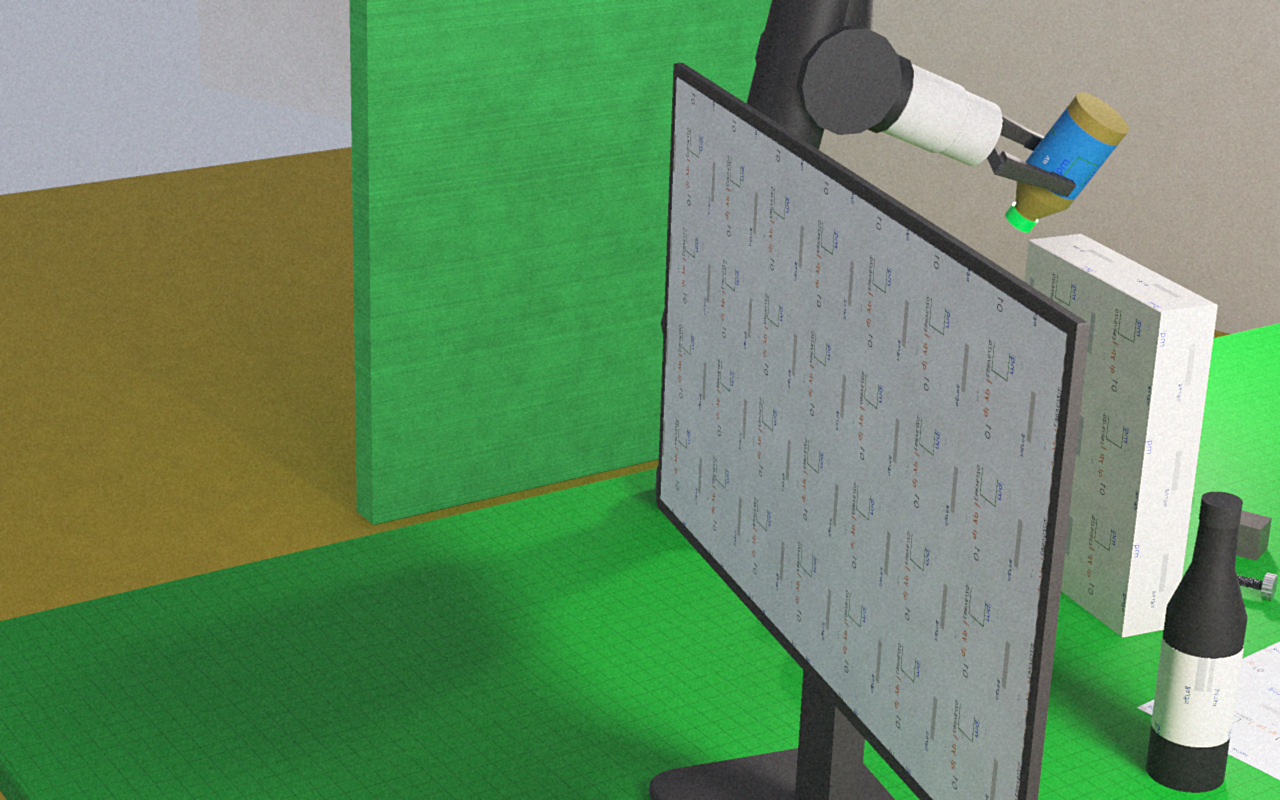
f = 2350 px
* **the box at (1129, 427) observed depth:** 1.97 m
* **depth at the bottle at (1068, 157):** 2.21 m
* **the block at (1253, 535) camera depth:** 2.16 m
